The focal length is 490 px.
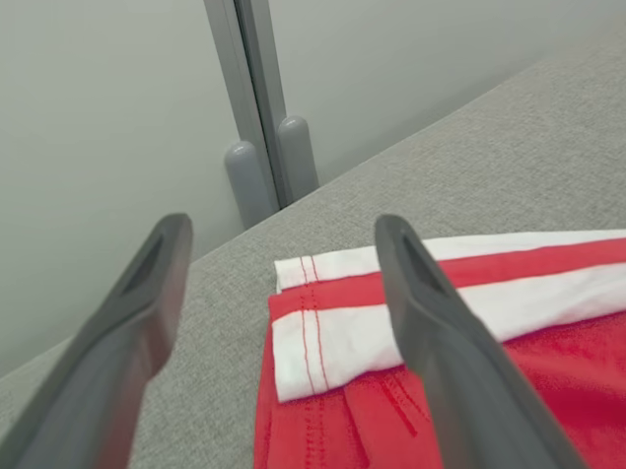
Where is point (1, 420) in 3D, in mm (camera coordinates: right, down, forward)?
(-128, 77, 197)

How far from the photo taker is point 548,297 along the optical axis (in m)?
0.17

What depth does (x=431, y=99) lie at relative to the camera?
61.9 centimetres

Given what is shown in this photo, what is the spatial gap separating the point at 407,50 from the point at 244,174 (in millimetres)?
240

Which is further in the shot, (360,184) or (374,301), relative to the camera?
(360,184)

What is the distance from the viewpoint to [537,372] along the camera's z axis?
0.509ft

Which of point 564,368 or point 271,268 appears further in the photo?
point 271,268

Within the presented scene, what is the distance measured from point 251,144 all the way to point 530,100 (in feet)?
0.93

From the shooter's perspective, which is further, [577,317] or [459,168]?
[459,168]

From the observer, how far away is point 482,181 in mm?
251

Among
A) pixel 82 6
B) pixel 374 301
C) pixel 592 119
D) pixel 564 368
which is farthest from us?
pixel 82 6

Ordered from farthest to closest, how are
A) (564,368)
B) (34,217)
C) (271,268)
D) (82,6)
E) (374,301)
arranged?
(34,217) > (82,6) > (271,268) > (374,301) > (564,368)

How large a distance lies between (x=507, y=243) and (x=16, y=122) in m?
0.37

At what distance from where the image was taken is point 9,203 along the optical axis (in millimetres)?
403

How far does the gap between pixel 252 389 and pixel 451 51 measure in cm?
53.3

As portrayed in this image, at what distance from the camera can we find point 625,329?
0.16 m

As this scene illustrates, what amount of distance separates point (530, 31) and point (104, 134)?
1.873ft

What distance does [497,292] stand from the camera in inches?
7.07

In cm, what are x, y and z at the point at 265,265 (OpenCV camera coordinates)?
(-2.3, 1.5, 23.6)

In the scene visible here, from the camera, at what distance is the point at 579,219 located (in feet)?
0.71

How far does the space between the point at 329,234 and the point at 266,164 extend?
296 millimetres

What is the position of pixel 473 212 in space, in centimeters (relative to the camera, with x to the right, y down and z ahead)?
(7.8, -1.1, 23.4)

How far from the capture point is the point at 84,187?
0.43 metres
